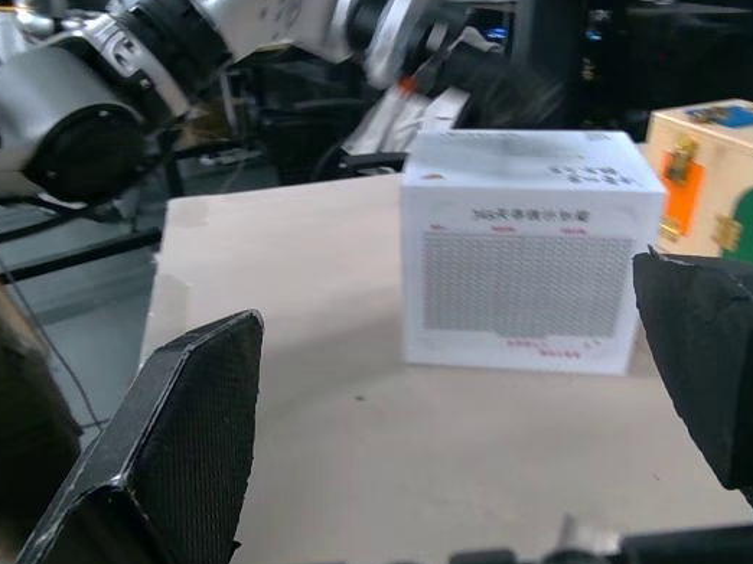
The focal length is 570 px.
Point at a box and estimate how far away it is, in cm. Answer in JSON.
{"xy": [527, 225], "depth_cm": 36.0}
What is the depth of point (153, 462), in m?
0.062
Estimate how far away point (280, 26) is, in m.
0.367
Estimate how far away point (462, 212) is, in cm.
36.9
